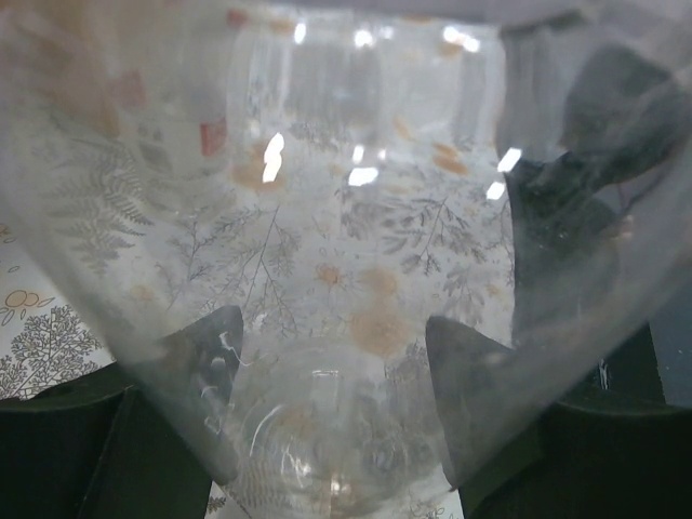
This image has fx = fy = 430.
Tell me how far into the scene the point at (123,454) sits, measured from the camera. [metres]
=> approximately 0.078 metres
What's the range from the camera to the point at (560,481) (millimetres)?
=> approximately 69 millimetres
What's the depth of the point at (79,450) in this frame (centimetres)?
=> approximately 6.5 centimetres
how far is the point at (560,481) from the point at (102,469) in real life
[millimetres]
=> approximately 77 millimetres
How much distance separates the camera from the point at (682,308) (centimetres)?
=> approximately 38.2 centimetres
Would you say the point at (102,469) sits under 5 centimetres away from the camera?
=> no
